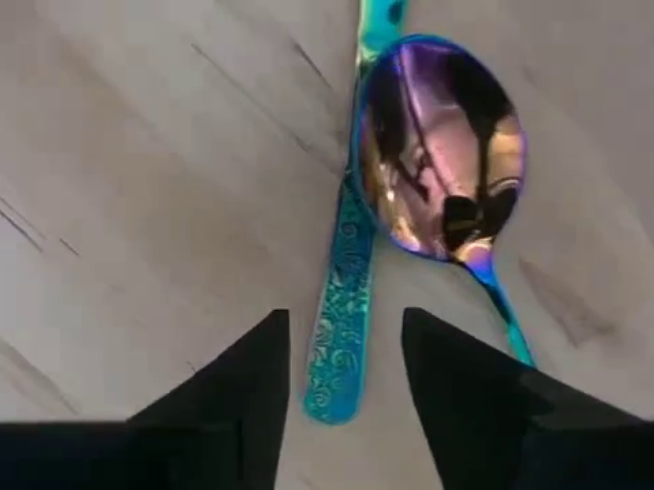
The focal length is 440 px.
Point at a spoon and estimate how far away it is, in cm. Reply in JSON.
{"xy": [438, 137], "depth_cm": 11.3}
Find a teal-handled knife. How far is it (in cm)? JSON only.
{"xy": [337, 347], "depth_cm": 14.6}
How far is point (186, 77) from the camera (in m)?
0.124
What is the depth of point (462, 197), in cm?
11.9
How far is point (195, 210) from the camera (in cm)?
13.5
